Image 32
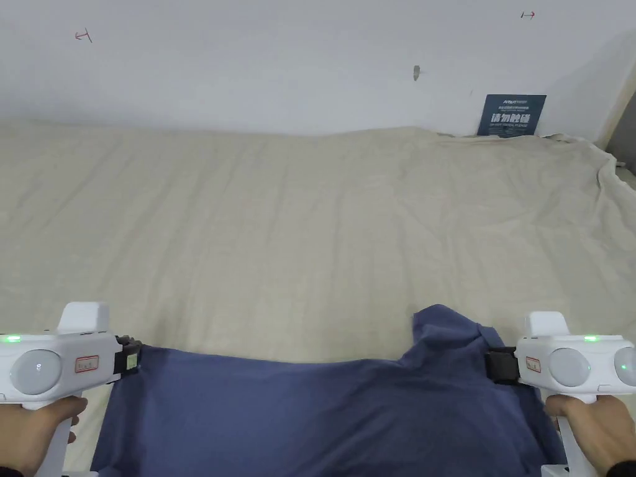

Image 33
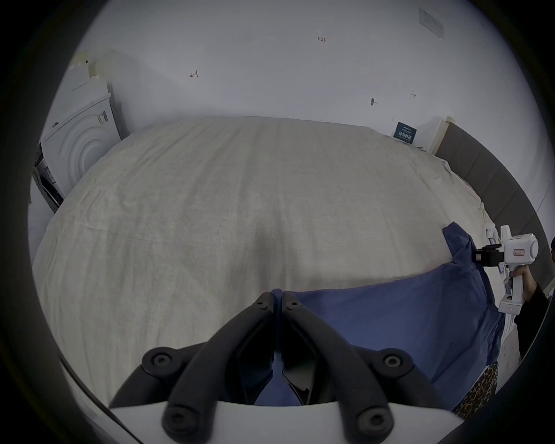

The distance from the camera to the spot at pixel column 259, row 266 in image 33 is 8.6 inches.
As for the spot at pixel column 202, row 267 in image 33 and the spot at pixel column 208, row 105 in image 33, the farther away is the spot at pixel column 208, row 105 in image 33.
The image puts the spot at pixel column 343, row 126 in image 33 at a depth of 27.7 inches.
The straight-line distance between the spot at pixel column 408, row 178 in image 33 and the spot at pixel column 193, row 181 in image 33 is 24.9 inches.
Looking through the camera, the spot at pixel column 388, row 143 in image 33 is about 24.9 inches away.
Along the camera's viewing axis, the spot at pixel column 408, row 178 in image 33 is 16.6 inches out.
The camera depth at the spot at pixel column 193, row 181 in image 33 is 12.7 inches.
